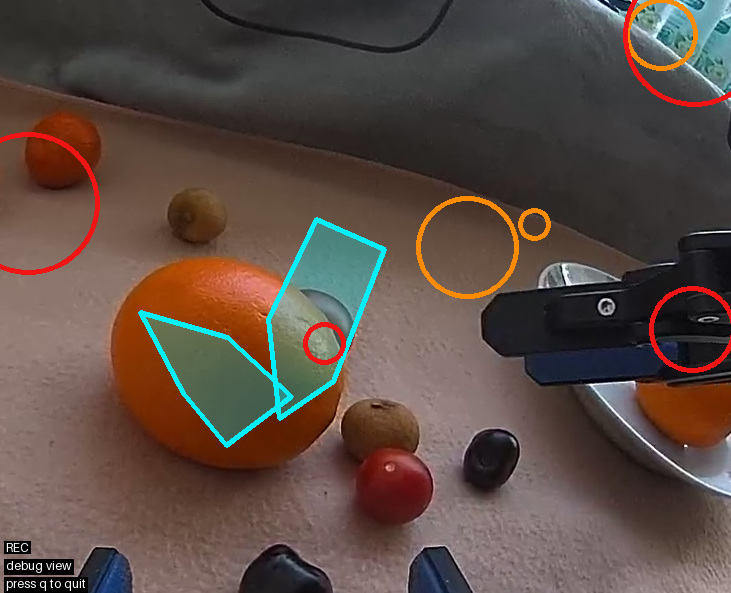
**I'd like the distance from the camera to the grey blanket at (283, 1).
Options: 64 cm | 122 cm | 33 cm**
33 cm

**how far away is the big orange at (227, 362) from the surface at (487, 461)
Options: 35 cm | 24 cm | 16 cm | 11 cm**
11 cm

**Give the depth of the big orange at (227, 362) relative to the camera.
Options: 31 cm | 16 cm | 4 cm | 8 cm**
16 cm

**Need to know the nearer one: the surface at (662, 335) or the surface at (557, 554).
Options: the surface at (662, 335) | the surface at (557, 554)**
the surface at (662, 335)

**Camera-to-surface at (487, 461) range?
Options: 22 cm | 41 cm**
22 cm

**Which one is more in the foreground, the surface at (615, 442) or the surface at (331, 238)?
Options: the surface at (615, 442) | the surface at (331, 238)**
the surface at (615, 442)

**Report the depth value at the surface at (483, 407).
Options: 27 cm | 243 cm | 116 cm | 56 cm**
27 cm

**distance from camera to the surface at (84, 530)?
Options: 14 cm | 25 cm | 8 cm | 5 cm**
14 cm

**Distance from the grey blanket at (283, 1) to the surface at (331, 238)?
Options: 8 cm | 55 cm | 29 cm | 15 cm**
15 cm

